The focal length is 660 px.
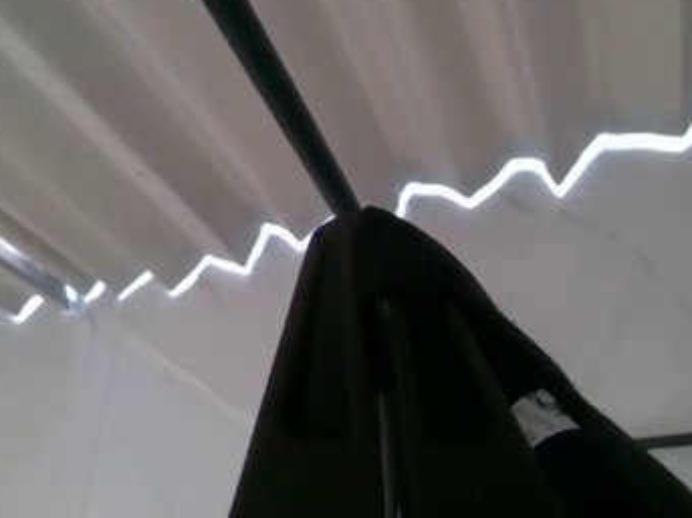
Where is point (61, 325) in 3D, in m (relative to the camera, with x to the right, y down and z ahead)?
(-0.744, 0.174, 1.673)

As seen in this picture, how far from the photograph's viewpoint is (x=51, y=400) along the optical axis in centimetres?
157.0

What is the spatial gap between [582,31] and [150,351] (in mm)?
1131

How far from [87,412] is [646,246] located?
1256 millimetres

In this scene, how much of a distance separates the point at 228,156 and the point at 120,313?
23.79 inches

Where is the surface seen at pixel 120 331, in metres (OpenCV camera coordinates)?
(-0.562, 0.181, 1.603)

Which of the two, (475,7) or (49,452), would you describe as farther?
(49,452)

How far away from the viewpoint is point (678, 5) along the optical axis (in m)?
1.105

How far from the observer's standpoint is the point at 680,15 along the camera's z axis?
1.126m

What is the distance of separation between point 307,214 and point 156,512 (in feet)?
2.305

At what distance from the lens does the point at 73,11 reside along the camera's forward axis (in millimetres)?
978

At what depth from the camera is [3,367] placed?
1.668 meters

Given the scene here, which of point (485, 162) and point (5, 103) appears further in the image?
point (485, 162)

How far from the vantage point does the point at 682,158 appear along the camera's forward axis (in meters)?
1.329

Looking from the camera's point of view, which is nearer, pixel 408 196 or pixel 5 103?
pixel 5 103

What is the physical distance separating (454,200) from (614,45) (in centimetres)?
44.6

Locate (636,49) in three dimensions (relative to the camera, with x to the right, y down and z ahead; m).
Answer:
(0.507, -0.369, 1.182)

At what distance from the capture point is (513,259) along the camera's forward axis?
4.425 ft

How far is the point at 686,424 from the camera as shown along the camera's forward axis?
1092mm

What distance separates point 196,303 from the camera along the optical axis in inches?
61.61

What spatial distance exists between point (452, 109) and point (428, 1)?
264mm
